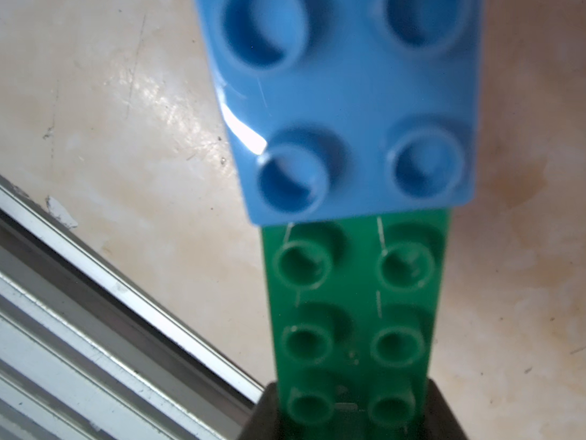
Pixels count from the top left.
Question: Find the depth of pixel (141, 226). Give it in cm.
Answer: 15.9 centimetres

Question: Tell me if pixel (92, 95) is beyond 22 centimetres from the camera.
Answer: No

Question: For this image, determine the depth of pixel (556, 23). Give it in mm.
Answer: 106 millimetres

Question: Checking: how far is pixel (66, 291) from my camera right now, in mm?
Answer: 178 millimetres

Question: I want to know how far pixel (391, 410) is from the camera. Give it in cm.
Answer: 7.5 centimetres

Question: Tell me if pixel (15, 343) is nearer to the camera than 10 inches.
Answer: Yes

